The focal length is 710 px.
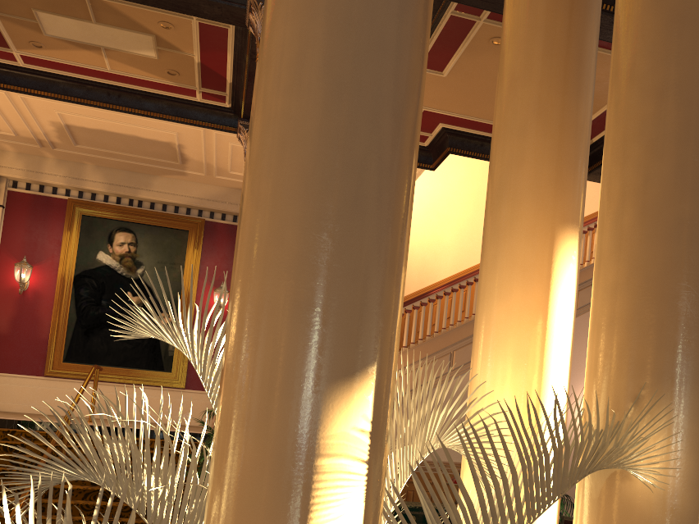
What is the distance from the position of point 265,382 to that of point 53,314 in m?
14.1

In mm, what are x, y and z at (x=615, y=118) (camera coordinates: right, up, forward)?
(629, 341, 1714)

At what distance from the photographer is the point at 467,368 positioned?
1191cm

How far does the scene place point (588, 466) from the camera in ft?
4.81

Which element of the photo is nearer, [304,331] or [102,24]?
[304,331]

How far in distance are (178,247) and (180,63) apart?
5.76 metres

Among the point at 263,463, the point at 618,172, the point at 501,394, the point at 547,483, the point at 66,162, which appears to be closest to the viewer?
the point at 263,463

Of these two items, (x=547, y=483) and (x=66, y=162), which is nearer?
(x=547, y=483)

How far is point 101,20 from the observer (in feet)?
29.7

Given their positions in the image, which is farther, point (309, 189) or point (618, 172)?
point (618, 172)

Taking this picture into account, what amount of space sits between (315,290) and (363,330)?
12 cm

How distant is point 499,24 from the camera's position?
312 inches

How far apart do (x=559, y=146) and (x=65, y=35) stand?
27.9ft

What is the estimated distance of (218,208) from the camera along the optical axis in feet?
49.1

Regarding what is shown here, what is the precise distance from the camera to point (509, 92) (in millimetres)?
2544

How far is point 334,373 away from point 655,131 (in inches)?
36.0

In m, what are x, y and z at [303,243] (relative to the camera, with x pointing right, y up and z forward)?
(-0.08, 0.03, 1.35)

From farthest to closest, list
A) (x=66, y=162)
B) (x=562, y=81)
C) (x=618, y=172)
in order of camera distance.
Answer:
(x=66, y=162), (x=562, y=81), (x=618, y=172)

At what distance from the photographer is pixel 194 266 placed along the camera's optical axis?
14944 mm

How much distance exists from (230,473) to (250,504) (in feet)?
0.25

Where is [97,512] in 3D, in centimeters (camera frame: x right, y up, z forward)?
(-60, -61, 173)

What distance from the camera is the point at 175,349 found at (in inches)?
574

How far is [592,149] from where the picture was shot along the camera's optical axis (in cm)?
1057
